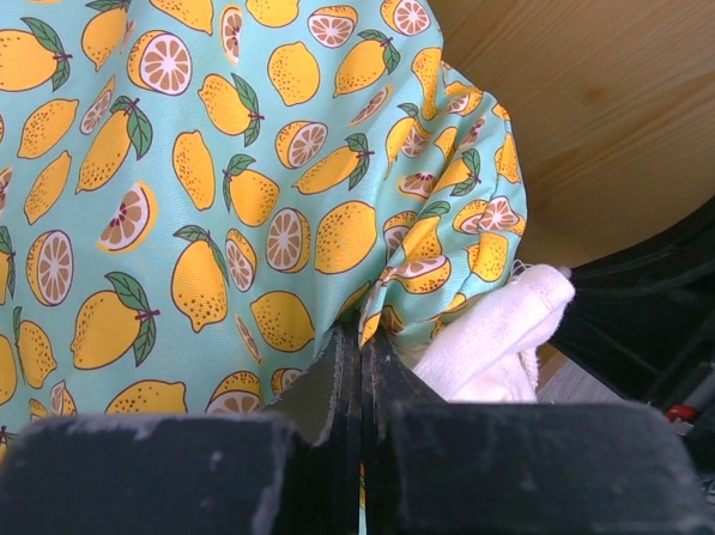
Find the distance between pixel x=192, y=391 and pixel x=504, y=448.
[a] 2.5 inches
[b] 4.1 inches
[c] 6.6 inches
[d] 10.8 inches
Answer:
[b] 4.1 inches
What depth would a depth sensor at the camera report for pixel x=504, y=448?
[a] 1.3 inches
[b] 2.1 inches
[c] 3.6 inches
[d] 0.7 inches
Answer:
[a] 1.3 inches
Let me know the depth of pixel x=707, y=18.
[a] 13.3 inches
[b] 7.4 inches
Answer:
[b] 7.4 inches
